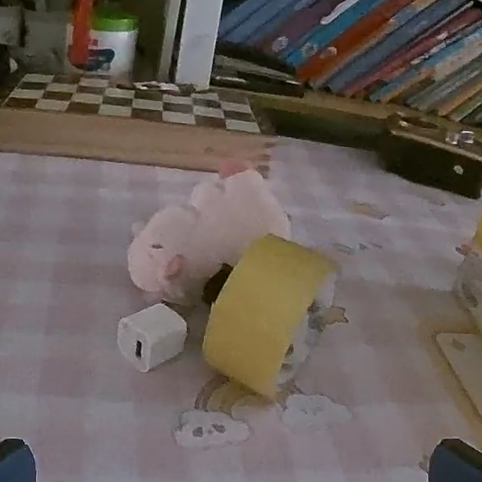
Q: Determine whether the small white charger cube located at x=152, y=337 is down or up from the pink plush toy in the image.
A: down
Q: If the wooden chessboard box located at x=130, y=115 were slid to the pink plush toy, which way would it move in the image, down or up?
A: down
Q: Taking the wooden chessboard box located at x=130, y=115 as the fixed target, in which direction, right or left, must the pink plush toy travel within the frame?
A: left
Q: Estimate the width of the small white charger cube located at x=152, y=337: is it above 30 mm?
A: Yep
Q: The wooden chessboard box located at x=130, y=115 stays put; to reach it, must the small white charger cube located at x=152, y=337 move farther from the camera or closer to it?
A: farther
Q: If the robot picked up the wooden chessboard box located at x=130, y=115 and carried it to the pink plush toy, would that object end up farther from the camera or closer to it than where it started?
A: closer
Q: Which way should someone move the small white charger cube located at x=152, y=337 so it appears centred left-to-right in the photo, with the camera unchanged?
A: right
